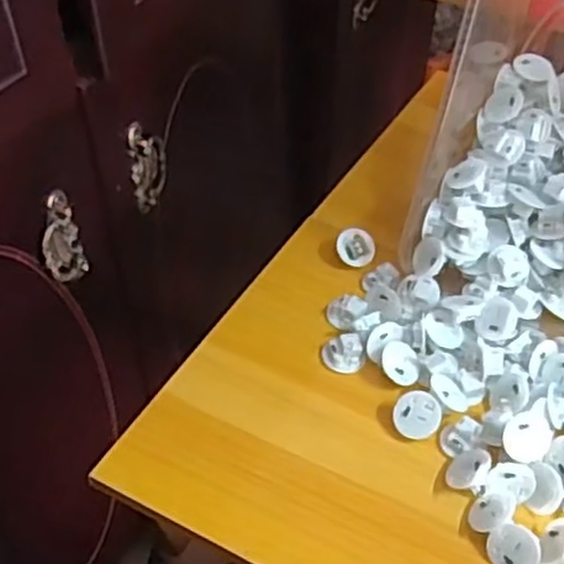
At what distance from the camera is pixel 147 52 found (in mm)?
619

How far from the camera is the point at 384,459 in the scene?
0.519 metres

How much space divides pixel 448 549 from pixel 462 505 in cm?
3.2

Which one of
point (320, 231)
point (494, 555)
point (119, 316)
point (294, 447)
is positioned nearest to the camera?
point (494, 555)

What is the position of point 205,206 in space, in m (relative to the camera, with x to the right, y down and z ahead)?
(-0.077, -0.077, 0.802)

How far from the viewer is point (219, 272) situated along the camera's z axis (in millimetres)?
868

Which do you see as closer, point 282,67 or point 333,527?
point 333,527

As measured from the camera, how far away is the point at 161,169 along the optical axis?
71.1 centimetres

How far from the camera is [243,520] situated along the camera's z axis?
1.601ft

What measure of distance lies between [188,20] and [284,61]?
0.628 feet

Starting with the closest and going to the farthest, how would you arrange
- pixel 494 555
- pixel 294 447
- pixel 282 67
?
pixel 494 555, pixel 294 447, pixel 282 67

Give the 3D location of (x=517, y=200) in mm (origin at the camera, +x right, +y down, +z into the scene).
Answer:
(182, -63, 579)

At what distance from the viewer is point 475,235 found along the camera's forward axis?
0.577 meters

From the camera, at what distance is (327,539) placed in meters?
0.483

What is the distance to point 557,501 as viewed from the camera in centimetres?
48.1

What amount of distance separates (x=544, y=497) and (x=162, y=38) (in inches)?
17.67

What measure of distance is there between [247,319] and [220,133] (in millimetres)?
250

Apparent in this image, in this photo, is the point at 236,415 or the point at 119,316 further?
the point at 119,316

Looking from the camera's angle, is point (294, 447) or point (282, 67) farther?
point (282, 67)

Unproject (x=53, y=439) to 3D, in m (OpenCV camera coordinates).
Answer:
(-0.209, 0.146, 0.734)

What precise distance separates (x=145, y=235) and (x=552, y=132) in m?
0.374

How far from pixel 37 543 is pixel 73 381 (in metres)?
0.172

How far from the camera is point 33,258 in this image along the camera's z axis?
1.974 feet
